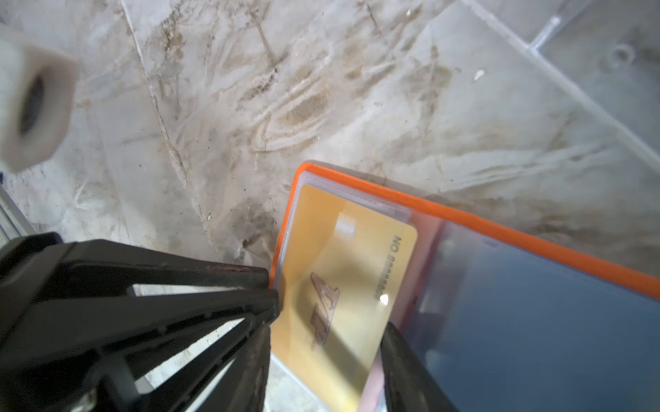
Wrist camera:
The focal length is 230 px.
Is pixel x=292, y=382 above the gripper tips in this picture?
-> no
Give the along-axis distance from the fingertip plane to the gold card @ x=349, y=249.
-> 1.6 centimeters
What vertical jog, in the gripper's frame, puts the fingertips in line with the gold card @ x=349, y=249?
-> up 2.9 centimeters
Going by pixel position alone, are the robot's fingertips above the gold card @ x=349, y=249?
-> no
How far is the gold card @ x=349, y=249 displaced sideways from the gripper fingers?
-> right 1.1 centimeters
